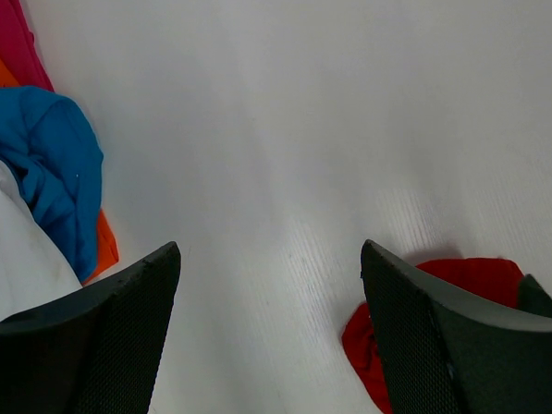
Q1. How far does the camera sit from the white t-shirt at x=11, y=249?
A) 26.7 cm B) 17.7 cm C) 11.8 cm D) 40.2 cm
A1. A

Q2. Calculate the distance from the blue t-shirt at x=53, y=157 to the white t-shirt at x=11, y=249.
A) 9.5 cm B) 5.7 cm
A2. A

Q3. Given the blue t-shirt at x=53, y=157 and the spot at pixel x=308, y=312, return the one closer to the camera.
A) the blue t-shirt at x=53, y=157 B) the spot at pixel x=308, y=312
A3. A

